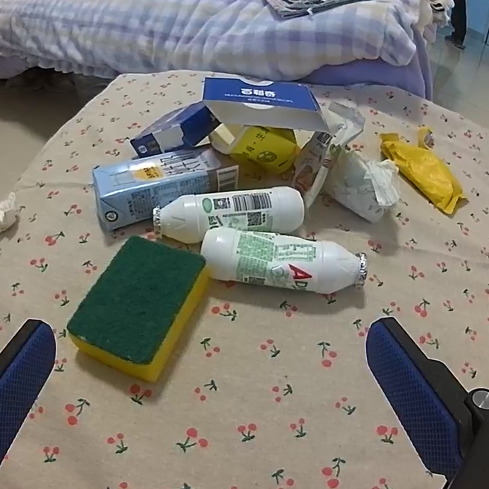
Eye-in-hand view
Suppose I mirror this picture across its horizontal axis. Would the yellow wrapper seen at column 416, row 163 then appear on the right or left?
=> right
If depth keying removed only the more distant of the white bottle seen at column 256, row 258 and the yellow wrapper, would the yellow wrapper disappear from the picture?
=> yes
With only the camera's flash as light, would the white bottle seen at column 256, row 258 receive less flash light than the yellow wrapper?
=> no
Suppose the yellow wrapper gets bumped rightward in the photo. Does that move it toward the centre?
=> no
